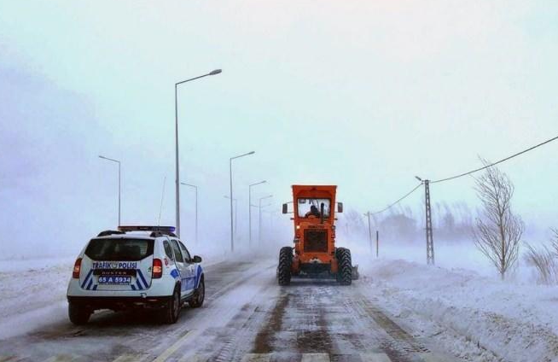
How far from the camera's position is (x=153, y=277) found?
10403 mm

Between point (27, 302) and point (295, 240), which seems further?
point (295, 240)

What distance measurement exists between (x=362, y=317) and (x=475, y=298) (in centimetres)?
231

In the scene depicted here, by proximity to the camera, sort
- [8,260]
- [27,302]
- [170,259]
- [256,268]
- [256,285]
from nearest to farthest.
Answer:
[170,259]
[27,302]
[256,285]
[256,268]
[8,260]

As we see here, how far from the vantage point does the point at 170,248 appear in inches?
455

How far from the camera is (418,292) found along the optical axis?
15.1 meters

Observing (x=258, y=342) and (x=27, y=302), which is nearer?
(x=258, y=342)

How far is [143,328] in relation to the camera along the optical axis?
1023 centimetres

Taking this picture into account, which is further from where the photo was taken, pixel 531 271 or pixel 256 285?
pixel 531 271

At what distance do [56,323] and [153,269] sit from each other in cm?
220

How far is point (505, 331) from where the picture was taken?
794 centimetres

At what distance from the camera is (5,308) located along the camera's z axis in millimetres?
12619

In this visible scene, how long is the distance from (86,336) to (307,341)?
360 cm

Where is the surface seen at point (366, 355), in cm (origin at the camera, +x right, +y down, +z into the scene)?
(117, 234, 758)

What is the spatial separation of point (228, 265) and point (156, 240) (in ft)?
75.9

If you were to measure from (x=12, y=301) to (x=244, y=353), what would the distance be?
27.9 ft

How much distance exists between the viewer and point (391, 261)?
28.0m

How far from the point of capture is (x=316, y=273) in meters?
20.8

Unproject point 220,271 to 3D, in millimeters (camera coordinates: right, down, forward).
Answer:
(-2837, 4416, 27479)

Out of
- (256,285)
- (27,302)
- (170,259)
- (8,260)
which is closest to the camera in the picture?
(170,259)

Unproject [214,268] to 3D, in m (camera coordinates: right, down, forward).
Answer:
(-3.50, 4.76, 30.80)

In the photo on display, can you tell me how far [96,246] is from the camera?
419 inches

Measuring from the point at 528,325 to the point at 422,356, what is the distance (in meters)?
1.62
